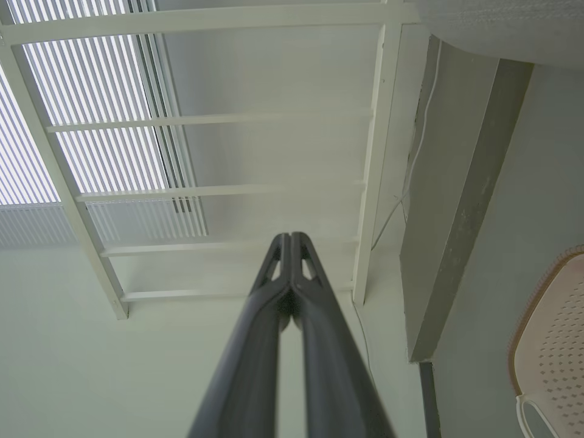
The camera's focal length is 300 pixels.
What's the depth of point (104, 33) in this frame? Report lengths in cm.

61 cm

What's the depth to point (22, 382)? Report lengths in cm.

95 cm

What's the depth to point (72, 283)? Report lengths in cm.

106 cm

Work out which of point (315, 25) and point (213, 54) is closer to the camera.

Point (315, 25)

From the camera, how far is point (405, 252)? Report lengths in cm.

103 cm

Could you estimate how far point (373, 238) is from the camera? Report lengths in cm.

107 cm

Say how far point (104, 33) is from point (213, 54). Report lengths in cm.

29 cm

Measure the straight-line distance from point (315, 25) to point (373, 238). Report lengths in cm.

70 cm

